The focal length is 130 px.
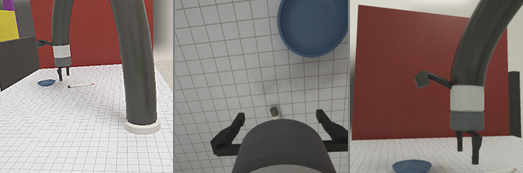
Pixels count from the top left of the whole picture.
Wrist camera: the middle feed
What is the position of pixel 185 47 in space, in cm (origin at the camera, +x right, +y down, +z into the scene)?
(-10.2, -5.4, 19.1)

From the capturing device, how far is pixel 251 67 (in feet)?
0.619

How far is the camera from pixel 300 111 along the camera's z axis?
0.203m

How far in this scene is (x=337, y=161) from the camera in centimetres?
23.1

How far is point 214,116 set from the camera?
0.226 meters

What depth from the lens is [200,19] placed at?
17.6cm

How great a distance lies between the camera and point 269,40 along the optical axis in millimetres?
173

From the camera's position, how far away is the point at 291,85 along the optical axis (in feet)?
0.625

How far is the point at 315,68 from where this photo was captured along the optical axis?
0.177 meters
